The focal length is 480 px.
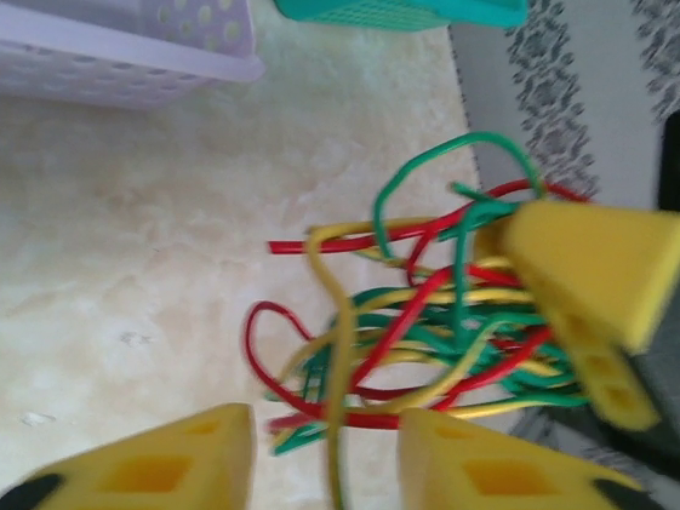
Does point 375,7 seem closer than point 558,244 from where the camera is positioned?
No

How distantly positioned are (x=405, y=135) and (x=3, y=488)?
38.9 cm

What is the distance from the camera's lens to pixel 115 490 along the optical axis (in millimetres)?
66

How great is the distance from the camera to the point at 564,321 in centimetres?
12.0

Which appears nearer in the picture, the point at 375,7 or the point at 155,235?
the point at 155,235

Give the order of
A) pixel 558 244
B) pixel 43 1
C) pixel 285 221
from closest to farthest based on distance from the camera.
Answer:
1. pixel 558 244
2. pixel 43 1
3. pixel 285 221

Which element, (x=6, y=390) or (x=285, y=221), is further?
(x=285, y=221)

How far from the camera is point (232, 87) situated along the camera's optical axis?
296 millimetres

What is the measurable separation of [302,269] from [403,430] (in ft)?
0.76

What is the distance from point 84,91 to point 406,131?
0.31m

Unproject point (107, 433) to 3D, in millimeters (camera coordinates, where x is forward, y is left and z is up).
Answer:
(211, 106, -81)

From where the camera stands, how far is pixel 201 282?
0.26 metres

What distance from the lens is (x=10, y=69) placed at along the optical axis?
17.0cm

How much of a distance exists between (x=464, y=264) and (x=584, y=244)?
3.0cm

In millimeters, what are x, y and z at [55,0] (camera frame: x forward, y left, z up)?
(216, 133, 119)

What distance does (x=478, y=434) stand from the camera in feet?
0.26

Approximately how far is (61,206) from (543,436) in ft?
2.01

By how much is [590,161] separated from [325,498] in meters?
0.47

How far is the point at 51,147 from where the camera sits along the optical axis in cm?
20.9

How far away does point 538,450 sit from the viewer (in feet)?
0.24

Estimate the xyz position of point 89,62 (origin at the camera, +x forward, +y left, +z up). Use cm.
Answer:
(17.3, 9.4, 7.2)

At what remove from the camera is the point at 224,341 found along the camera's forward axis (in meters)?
0.27

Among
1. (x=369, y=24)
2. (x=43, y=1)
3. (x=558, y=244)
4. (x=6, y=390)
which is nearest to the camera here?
(x=558, y=244)
